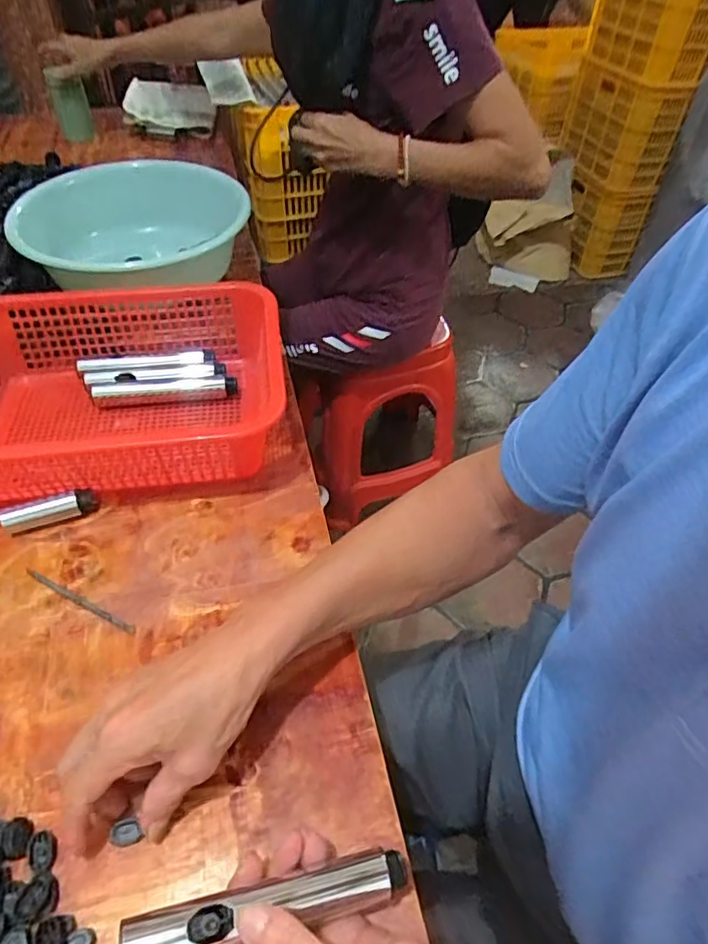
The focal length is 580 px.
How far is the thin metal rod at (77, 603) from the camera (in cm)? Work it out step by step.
Endpoints: (27, 571), (134, 633)
Actual size ≈ 10.1 cm
Size in pixels = √((134 − 27)² + (633 − 571)²) = 124 px
Distance from the camera = focal length × actual size ÷ size in pixels = 580 × 10.1 ÷ 124 = 47.2 cm
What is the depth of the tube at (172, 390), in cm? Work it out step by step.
Endpoints: (90, 396), (238, 387)
Actual size ≈ 16.2 cm
Size in pixels = √((238 − 90)² + (396 − 387)²) = 148 px
Distance from the camera = focal length × actual size ÷ size in pixels = 580 × 16.2 ÷ 148 = 63.5 cm
